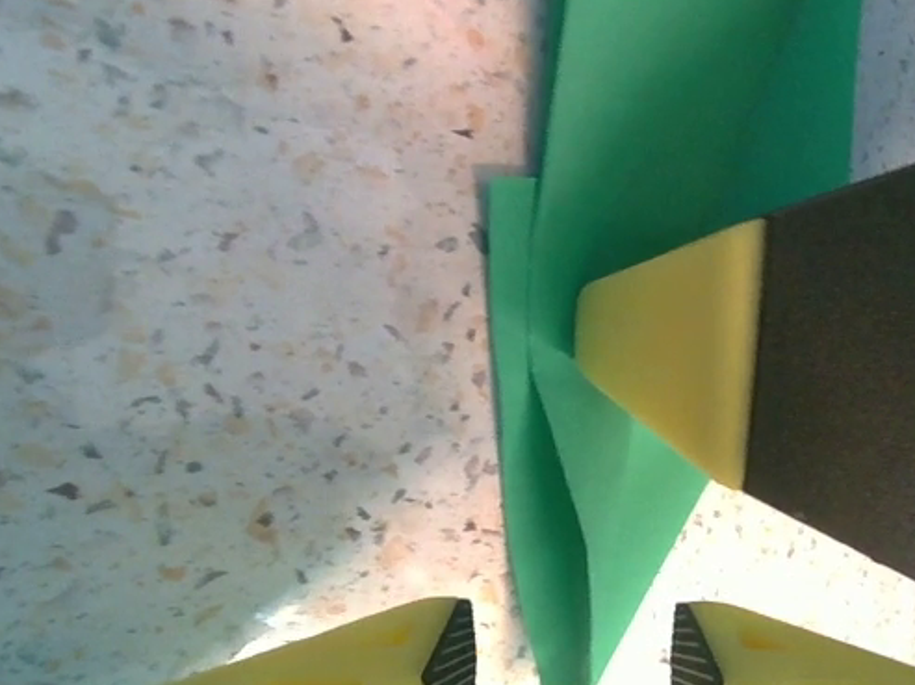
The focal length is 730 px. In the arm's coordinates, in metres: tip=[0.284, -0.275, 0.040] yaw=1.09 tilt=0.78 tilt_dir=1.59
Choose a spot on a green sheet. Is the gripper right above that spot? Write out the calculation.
Green sheet: pixel (706, 52)
Going straight down, the gripper lands at: (451, 563)
Gap right in the image ≈ 0.057 m
Gap up in the image ≈ 0.088 m
Image right, in the arm's axes = (cos(yaw), sin(yaw)) = (cos(1.09), sin(1.09)) = (0.462, 0.887)
Image up, in the arm's axes = (-sin(yaw), cos(yaw)) = (-0.887, 0.462)
Move = gap right · image right + gap up · image up = 0.057 · (0.462, 0.887) + 0.088 · (-0.887, 0.462) = (-0.052, 0.091) m
Target = tip + move = (0.284, -0.275) + (-0.052, 0.091) = (0.232, -0.184) m
Distance to move = √((-0.052)² + 0.091²) = 0.105 m
Lined up (within 0.02 m)? 0.105 ≥ 0.02, so no
